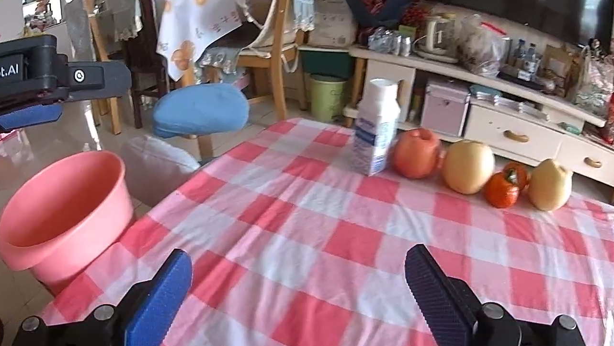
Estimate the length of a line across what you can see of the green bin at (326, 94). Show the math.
True span ≈ 20.4 cm
Opposite edges: (308, 96), (343, 101)
Apparent span = √((343 - 308)² + (101 - 96)²) = 35 px
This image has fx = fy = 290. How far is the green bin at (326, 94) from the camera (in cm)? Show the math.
Distance = focal length × true span / apparent span = 290 × 20.4 / 35 = 169.0 cm
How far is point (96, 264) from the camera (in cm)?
25.7
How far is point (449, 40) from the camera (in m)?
1.209
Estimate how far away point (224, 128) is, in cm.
77.1
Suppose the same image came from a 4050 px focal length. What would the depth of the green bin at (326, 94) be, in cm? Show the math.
Distance = focal length × true span / apparent span = 4050 × 20.4 / 35 = 2360.6 cm
